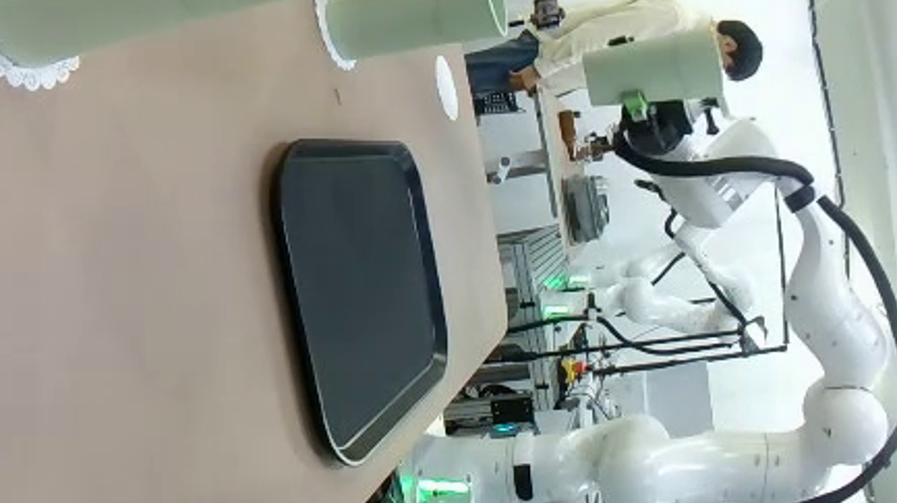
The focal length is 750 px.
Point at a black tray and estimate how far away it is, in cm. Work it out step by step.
Position in the image: (349, 199)
Edges: (336, 141), (389, 430)
Span in pixels = sqrt((389 - 336)^2 + (430 - 141)^2) = 294 px
True span: about 28.1 cm
Depth = focal length * true span / span in pixels = 750 * 28.1 / 294 = 71.7 cm
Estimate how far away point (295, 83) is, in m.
0.63
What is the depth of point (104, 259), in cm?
36.8
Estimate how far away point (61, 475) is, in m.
0.32
